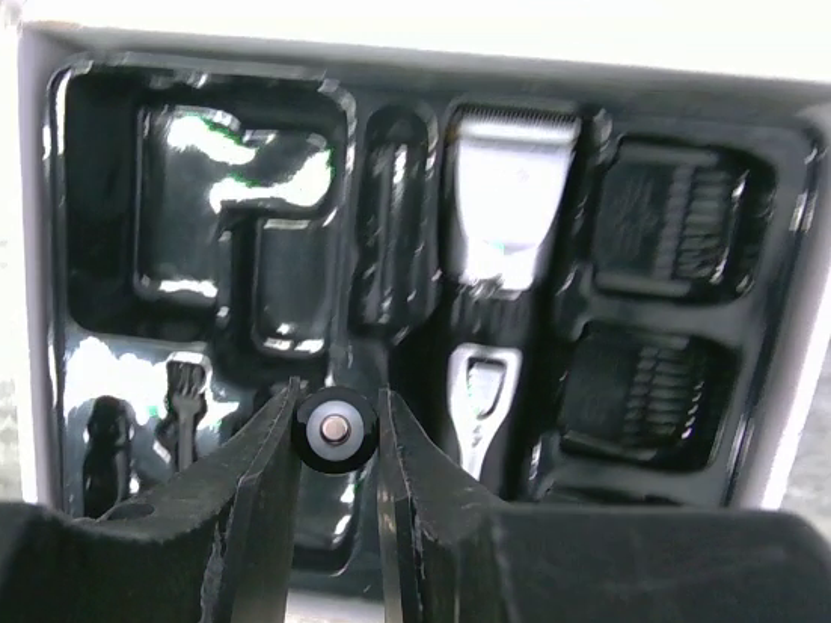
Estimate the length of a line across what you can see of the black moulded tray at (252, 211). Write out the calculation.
True size ≈ 25.3 cm
Edges: (51, 284), (789, 277)
Size in pixels = √((789 − 51)² + (284 − 277)²) = 738 px
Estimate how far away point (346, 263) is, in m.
0.207
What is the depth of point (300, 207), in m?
0.239
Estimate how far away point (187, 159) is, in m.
0.241
